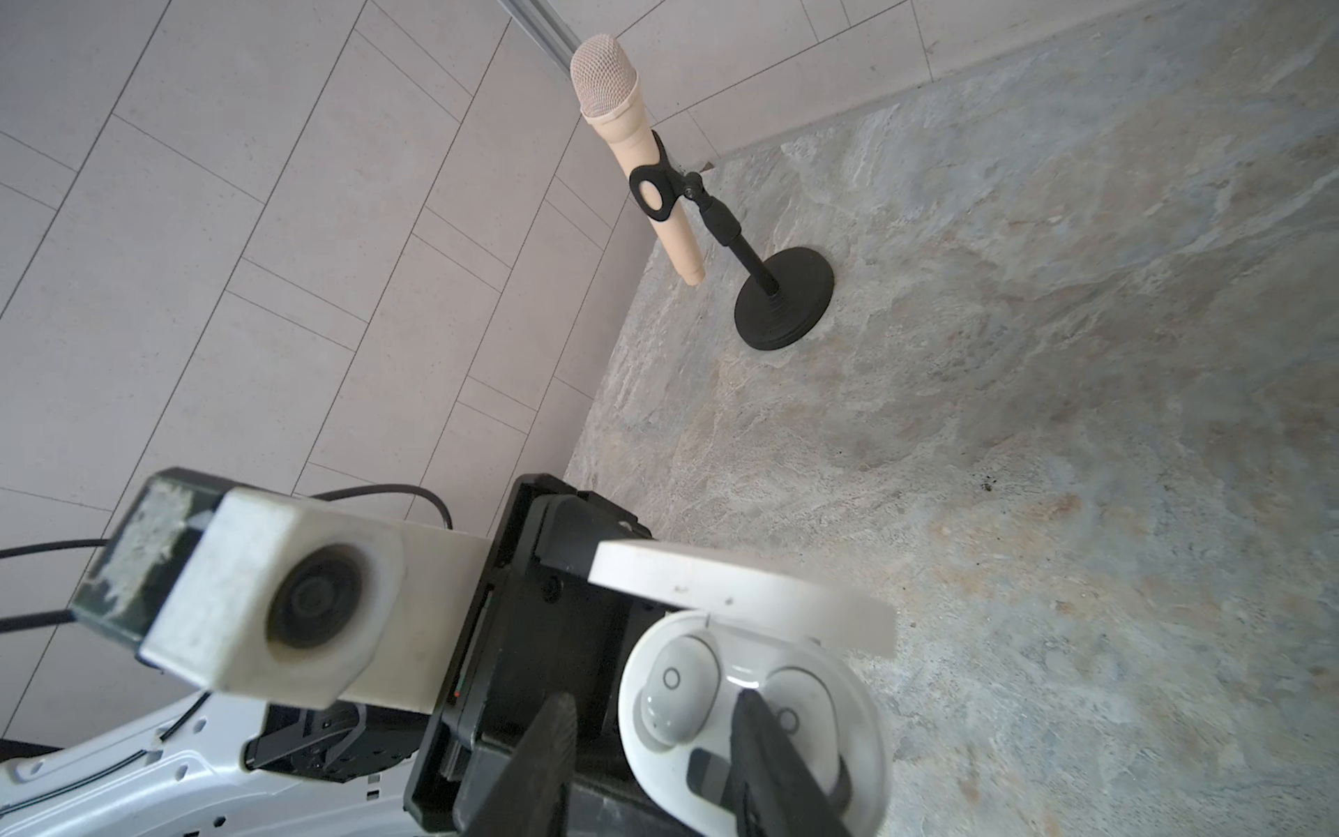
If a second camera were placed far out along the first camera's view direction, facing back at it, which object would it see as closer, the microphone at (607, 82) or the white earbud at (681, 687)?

The microphone.

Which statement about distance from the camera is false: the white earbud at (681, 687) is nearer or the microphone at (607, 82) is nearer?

The microphone is nearer.

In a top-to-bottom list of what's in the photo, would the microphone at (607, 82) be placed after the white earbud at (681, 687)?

No.

